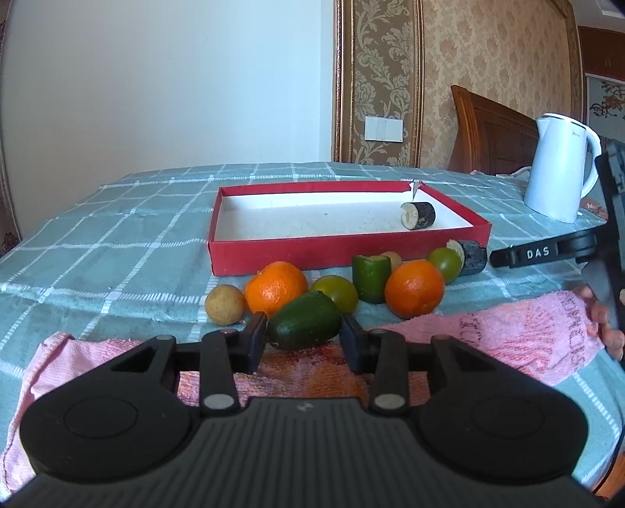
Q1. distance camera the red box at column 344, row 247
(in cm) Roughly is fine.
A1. 25 cm

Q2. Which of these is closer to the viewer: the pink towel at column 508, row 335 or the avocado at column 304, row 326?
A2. the avocado

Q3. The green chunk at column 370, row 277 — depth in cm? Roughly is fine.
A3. 21 cm

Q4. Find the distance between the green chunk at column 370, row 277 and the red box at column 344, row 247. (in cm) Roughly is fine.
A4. 5 cm

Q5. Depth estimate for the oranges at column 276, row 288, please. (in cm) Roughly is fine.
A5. 18 cm

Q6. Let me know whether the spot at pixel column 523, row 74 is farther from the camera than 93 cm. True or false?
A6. true

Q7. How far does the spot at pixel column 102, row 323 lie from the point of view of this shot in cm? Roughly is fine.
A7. 18 cm

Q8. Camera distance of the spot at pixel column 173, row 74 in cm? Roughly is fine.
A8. 75 cm

